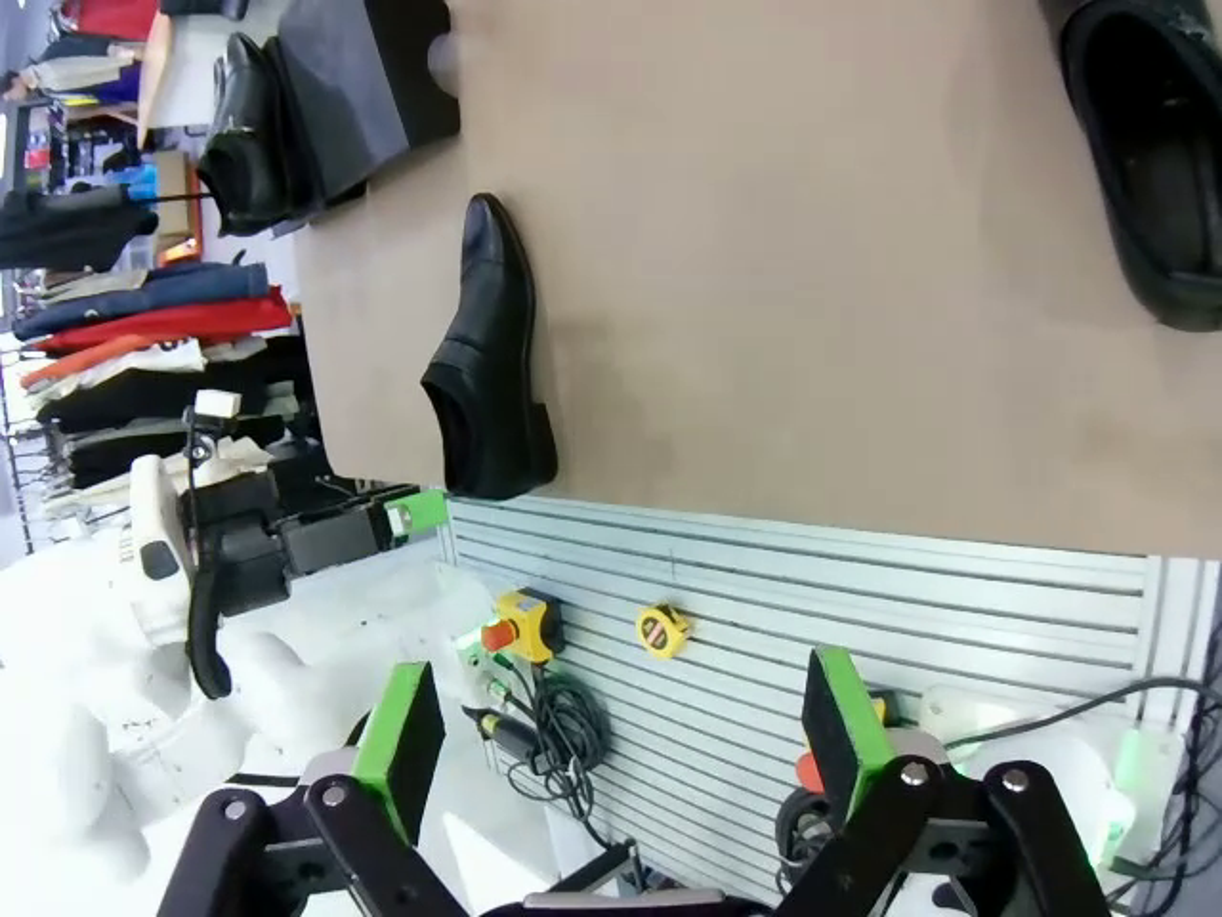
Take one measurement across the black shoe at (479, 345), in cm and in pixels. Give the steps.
Actual size ≈ 24.7 cm
Endpoints: (464, 230), (500, 499)
Size in the image = √((500 − 464)² + (499 − 230)²) = 271 px
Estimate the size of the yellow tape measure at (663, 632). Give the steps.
Actual size ≈ 5.9 cm
Endpoints: (642, 611), (679, 648)
Size in the image = √((679 − 642)² + (648 − 611)²) = 52 px
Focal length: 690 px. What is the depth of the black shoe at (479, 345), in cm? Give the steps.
Depth = focal length × actual size / size in the image = 690 × 24.7 / 271 = 62.9 cm
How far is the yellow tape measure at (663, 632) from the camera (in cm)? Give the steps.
Depth = focal length × actual size / size in the image = 690 × 5.9 / 52 = 78.3 cm
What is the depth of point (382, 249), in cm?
78.2
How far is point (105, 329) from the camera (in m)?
1.402
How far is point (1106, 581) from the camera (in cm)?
41.7
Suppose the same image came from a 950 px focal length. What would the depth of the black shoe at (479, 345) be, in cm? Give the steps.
Depth = focal length × actual size / size in the image = 950 × 24.7 / 271 = 86.6 cm
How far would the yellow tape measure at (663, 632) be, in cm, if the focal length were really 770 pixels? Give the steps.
Depth = focal length × actual size / size in the image = 770 × 5.9 / 52 = 87.4 cm
